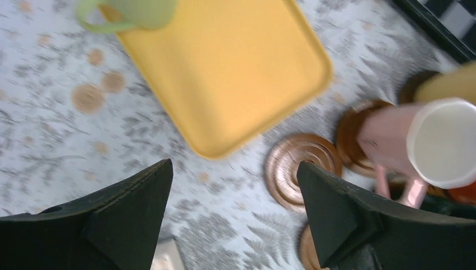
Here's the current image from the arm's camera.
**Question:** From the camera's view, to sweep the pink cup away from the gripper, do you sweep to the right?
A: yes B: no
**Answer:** A

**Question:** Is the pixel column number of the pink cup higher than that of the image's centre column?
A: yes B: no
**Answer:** A

